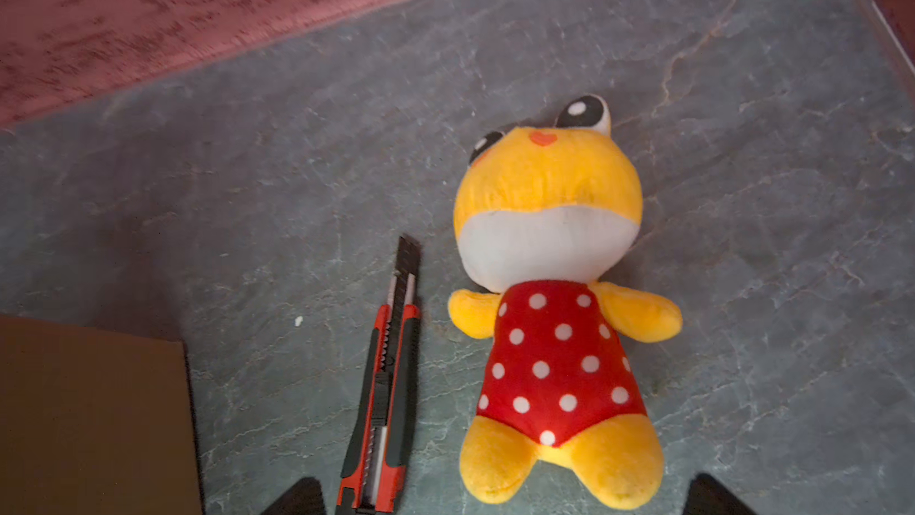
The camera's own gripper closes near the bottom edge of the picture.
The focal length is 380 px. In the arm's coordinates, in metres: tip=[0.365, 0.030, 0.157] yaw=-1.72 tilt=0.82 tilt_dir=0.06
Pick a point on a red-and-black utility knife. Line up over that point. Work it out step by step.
Red-and-black utility knife: at (384, 402)
Spot straight below the gripper: (536, 462)
Gap right in the picture: about -0.100 m
Gap up in the picture: about 0.029 m
Picture right, in the arm's axes = (cos(yaw), sin(yaw)) = (cos(-1.72), sin(-1.72)) = (-0.149, -0.989)
Picture up, in the arm's axes = (-sin(yaw), cos(yaw)) = (0.989, -0.149)
Move = gap right * picture right + gap up * picture up = -0.100 * (-0.149, -0.989) + 0.029 * (0.989, -0.149) = (0.044, 0.095) m
New position = tip + move = (0.365, 0.030) + (0.044, 0.095) = (0.409, 0.125) m
Distance to move = sqrt(0.044^2 + 0.095^2) = 0.105 m
Lined up before moving (within 0.02 m)? 0.105 >= 0.02, so no
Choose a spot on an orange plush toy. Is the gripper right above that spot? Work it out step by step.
Orange plush toy: at (554, 332)
Spot straight below the gripper: (536, 462)
Gap right in the picture: about 0.012 m
Gap up in the picture: about 0.056 m
Picture right, in the arm's axes = (cos(yaw), sin(yaw)) = (cos(-1.72), sin(-1.72)) = (-0.149, -0.989)
Picture up, in the arm's axes = (-sin(yaw), cos(yaw)) = (0.989, -0.149)
Move = gap right * picture right + gap up * picture up = 0.012 * (-0.149, -0.989) + 0.056 * (0.989, -0.149) = (0.054, -0.020) m
New position = tip + move = (0.365, 0.030) + (0.054, -0.020) = (0.419, 0.010) m
Distance to move = sqrt(0.054^2 + (-0.020)^2) = 0.058 m
Lined up (within 0.02 m)? 0.058 >= 0.02, so no
